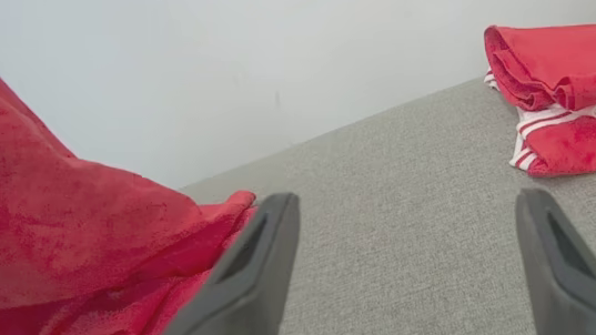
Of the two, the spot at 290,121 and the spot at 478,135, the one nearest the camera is the spot at 478,135.
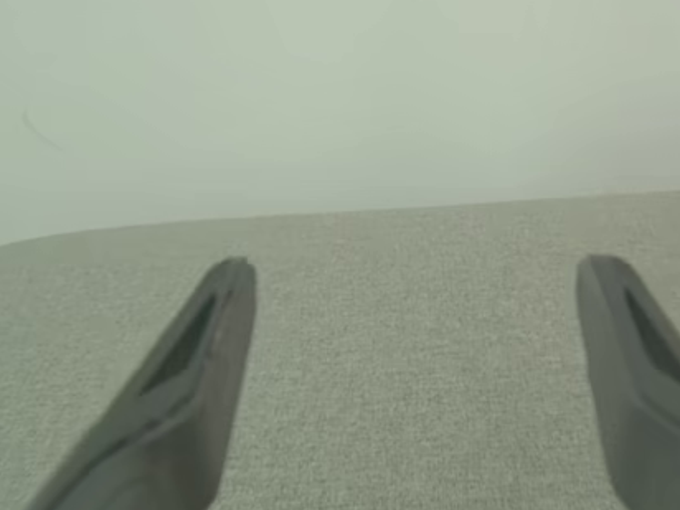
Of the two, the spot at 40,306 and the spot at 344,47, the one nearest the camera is the spot at 40,306.
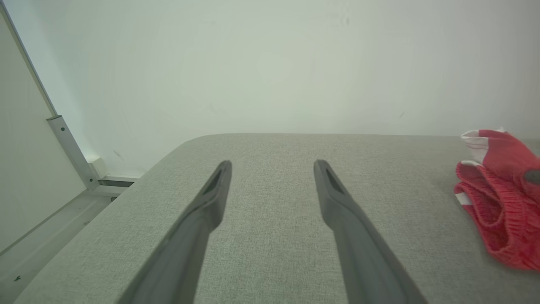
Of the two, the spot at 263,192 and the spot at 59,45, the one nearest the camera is the spot at 263,192.
